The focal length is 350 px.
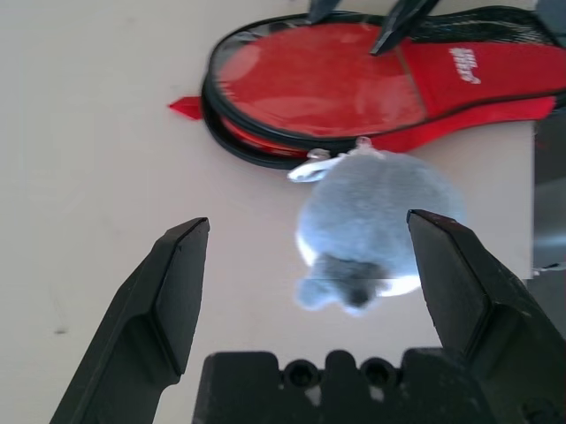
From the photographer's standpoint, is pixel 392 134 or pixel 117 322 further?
pixel 392 134

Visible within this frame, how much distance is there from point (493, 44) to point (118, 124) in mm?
309

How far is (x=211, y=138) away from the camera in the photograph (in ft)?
0.919

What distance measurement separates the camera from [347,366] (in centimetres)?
6.5

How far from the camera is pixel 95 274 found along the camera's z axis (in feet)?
0.738

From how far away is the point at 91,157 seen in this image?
271mm

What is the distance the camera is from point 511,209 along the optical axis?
0.770 ft

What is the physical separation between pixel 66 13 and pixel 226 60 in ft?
0.682

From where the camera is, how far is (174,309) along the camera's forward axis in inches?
3.55

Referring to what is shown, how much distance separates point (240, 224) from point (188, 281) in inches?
5.46

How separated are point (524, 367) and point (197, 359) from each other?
0.169m

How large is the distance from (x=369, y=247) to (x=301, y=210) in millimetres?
87

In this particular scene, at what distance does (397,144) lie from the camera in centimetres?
24.3

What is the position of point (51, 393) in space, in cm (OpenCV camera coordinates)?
(-12.6, 9.8, 18.9)

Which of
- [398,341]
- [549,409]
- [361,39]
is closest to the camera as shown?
[549,409]

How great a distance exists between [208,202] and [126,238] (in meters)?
0.060

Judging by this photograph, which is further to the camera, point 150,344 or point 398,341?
point 398,341

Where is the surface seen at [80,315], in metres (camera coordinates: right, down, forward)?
(-0.124, 0.062, 0.212)

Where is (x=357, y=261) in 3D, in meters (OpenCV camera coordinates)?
(0.035, 0.023, 0.166)

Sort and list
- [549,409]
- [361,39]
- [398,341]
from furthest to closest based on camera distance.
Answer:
[361,39]
[398,341]
[549,409]

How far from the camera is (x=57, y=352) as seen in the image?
0.659 ft

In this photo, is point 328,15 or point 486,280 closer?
point 486,280

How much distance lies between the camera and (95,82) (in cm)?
31.2
